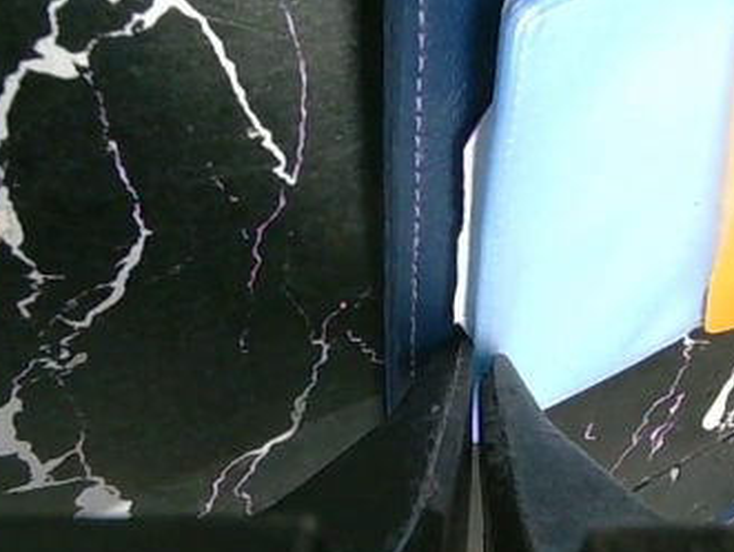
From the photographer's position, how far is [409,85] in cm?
10.2

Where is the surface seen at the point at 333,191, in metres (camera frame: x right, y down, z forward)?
(-0.004, -0.011, 0.114)

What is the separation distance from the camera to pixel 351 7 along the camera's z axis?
0.097m

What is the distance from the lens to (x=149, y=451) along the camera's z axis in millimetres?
130

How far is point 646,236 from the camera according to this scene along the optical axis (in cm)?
13.8

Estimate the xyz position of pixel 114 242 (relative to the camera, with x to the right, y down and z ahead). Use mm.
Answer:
(-28, -4, 103)

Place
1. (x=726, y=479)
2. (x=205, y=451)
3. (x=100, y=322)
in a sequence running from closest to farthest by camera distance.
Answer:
(x=100, y=322)
(x=205, y=451)
(x=726, y=479)

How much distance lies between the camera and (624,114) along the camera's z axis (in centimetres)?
11.6

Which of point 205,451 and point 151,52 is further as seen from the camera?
point 205,451

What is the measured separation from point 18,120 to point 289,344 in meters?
0.053

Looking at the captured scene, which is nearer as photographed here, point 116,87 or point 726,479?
point 116,87

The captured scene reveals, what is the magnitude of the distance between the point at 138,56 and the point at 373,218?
4.2 centimetres

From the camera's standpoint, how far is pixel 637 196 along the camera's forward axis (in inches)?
5.09

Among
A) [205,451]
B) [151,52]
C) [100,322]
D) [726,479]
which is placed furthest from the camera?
[726,479]

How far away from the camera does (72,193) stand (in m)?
0.096

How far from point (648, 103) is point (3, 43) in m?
0.080

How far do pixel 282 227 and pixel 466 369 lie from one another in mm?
38

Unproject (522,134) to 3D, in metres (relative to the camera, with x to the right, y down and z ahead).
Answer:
(0.020, -0.018, 0.109)

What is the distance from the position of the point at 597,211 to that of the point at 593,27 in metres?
0.033

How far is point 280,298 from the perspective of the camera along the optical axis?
12.2cm

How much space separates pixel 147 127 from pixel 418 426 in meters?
0.046

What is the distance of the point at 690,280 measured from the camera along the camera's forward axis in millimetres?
154

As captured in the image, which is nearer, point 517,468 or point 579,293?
point 517,468
